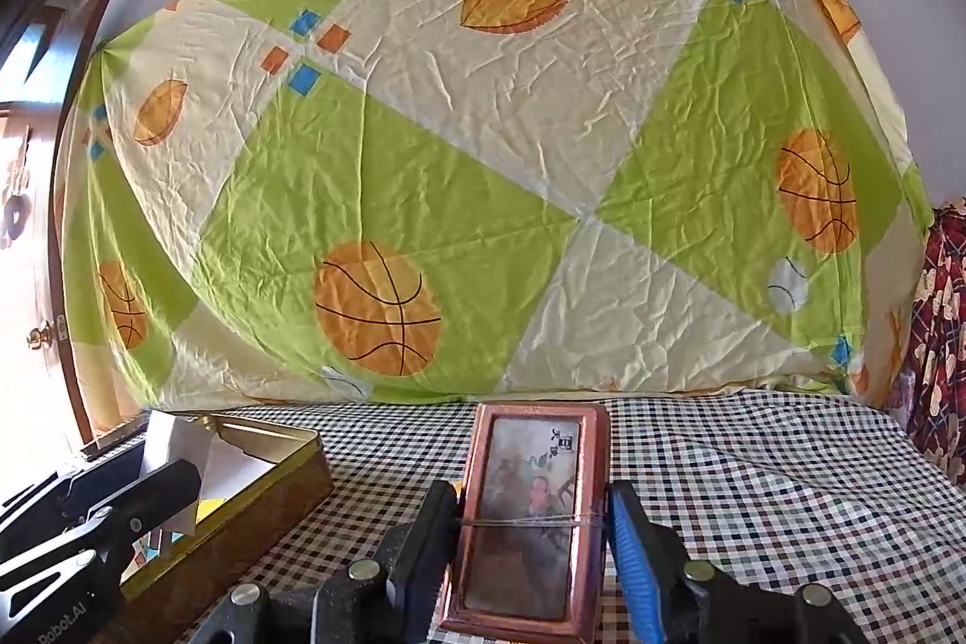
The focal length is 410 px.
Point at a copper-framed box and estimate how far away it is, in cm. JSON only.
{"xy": [573, 628], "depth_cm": 9.1}
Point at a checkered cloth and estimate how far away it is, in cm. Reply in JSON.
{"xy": [789, 490], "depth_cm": 27.2}
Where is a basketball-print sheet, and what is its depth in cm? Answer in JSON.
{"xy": [439, 159], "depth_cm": 38.7}
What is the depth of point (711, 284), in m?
0.420
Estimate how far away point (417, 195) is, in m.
0.399
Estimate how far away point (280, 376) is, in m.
0.497
